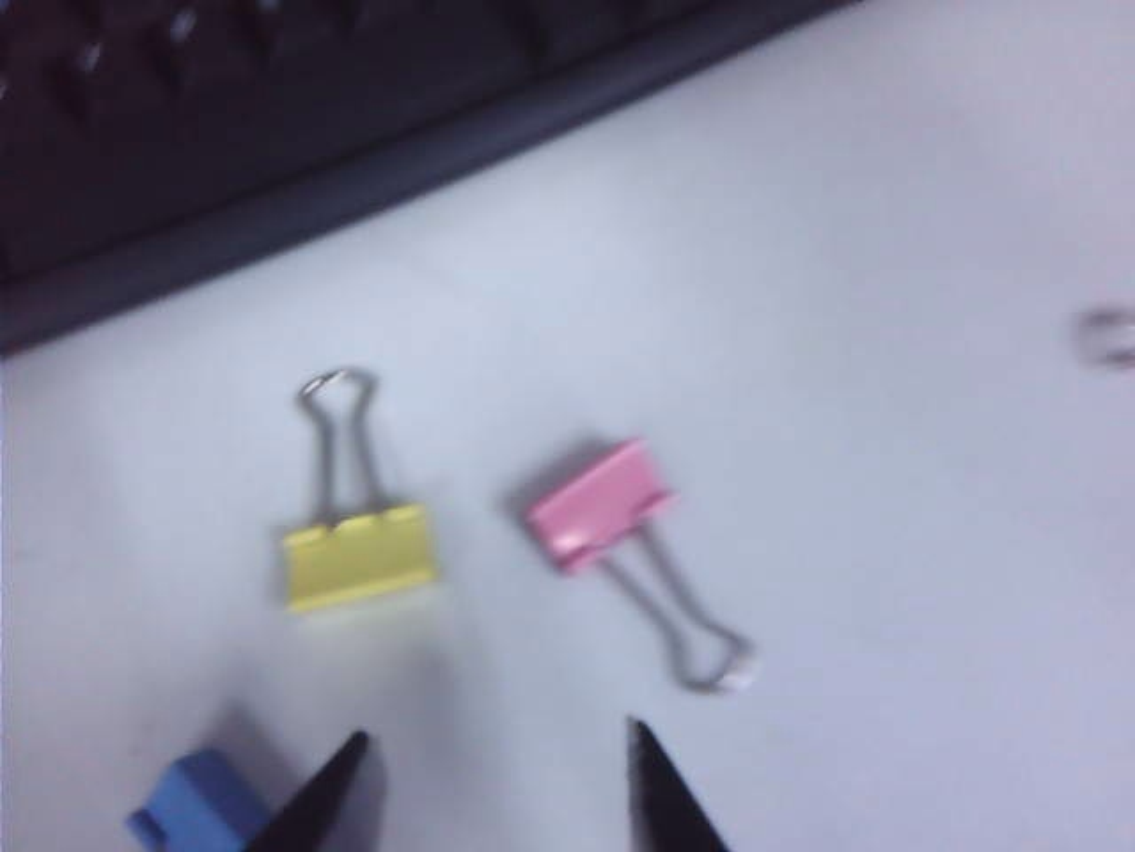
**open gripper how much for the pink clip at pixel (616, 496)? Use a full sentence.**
The real width of the pink clip at pixel (616, 496) is roughly 14 millimeters.

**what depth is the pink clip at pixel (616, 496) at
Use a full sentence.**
Along the camera's viewing axis, the pink clip at pixel (616, 496) is 150 millimeters out.

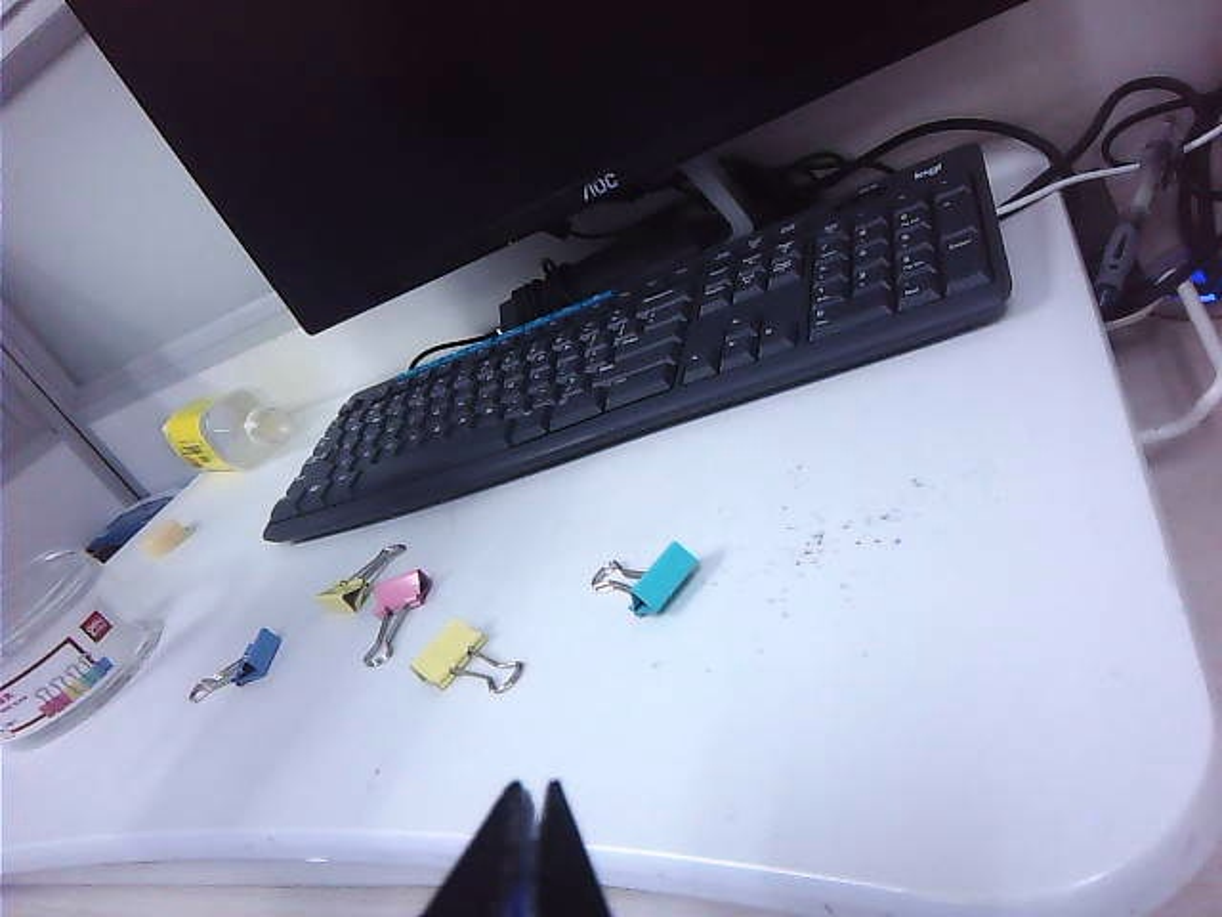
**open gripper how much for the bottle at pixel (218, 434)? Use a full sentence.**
The real width of the bottle at pixel (218, 434) is roughly 57 millimeters.

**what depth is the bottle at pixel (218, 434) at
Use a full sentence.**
Along the camera's viewing axis, the bottle at pixel (218, 434) is 679 millimeters out.

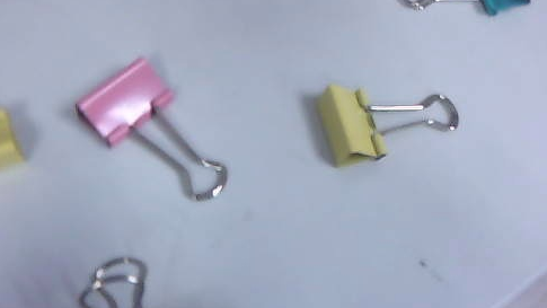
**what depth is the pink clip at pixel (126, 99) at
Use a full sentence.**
Along the camera's viewing axis, the pink clip at pixel (126, 99) is 152 millimeters out.

